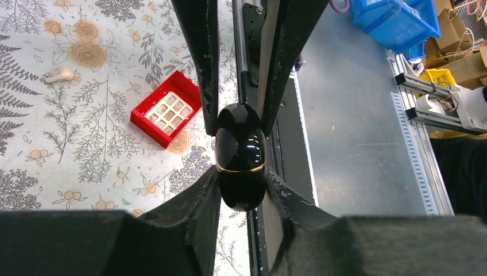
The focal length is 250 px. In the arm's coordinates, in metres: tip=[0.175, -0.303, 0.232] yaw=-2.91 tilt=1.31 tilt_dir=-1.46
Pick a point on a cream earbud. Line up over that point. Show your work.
Cream earbud: pixel (66, 75)
Spot straight below the gripper: (172, 213)
Gap right in the image ~ -0.158 m
Gap up in the image ~ 0.158 m
Image right, in the arm's axes = (cos(yaw), sin(yaw)) = (cos(-2.91), sin(-2.91)) = (-0.973, -0.230)
Image up, in the arm's axes = (-sin(yaw), cos(yaw)) = (0.230, -0.973)
Move = gap right * image right + gap up * image up = -0.158 * (-0.973, -0.230) + 0.158 * (0.230, -0.973) = (0.190, -0.117) m
Goal = tip + move = (0.175, -0.303) + (0.190, -0.117) = (0.365, -0.420) m
Length of the move = sqrt(0.190**2 + (-0.117)**2) = 0.223 m
Lined up before moving (within 0.02 m)? 0.223 >= 0.02, so no
